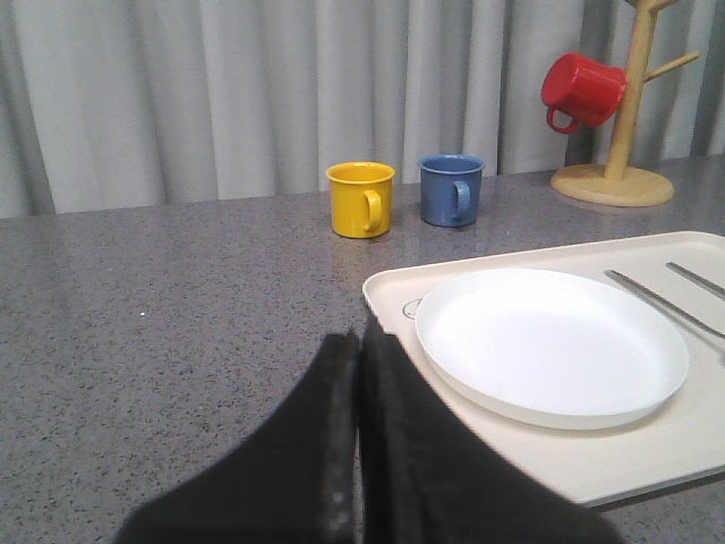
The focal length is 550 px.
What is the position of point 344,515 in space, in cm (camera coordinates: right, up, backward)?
(-0.2, -2.9, -6.0)

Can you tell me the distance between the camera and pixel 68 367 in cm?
40.6

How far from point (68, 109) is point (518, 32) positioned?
58.8 cm

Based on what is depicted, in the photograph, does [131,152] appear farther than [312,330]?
Yes

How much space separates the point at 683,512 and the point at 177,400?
30.0cm

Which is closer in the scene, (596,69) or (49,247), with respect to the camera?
(49,247)

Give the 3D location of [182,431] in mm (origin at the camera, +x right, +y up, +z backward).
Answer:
(-111, -113, -343)

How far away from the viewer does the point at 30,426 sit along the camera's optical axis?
35.0cm

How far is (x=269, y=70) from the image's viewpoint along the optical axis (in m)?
0.713

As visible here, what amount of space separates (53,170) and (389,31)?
45.8 cm

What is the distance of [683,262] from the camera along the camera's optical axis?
0.541 metres

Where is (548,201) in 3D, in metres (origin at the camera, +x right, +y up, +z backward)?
(0.240, 0.059, -0.721)

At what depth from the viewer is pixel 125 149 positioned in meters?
0.692

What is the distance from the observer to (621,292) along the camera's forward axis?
445mm

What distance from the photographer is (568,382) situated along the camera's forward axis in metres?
0.375

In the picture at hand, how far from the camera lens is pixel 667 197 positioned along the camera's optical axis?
0.708 m

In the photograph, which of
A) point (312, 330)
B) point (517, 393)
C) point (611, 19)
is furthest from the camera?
point (611, 19)

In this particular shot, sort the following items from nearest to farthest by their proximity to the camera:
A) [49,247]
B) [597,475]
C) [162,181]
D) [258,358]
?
[597,475] → [258,358] → [49,247] → [162,181]

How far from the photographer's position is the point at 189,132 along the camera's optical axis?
72.2cm

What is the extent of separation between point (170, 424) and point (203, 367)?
58 mm

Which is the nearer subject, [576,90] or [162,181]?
[576,90]

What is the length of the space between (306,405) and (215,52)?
66.2 cm

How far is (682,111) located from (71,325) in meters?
0.869
